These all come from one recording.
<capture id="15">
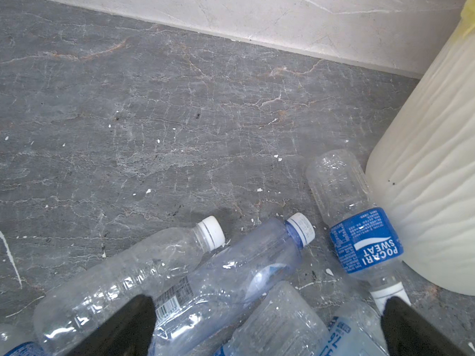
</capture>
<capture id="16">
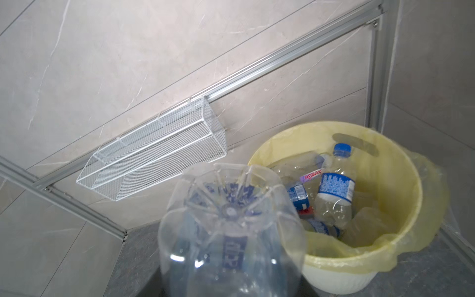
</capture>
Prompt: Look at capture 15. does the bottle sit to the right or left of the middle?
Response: left

